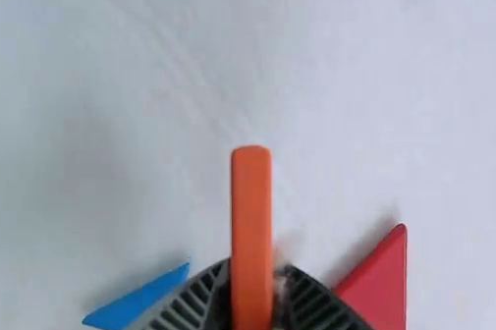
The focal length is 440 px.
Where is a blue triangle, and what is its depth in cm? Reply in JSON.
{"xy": [118, 313], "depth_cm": 17.4}
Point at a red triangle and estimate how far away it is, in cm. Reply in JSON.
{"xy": [373, 289], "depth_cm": 17.5}
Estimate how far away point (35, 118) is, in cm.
17.0
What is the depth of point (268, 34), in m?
0.167
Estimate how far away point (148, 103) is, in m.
0.170
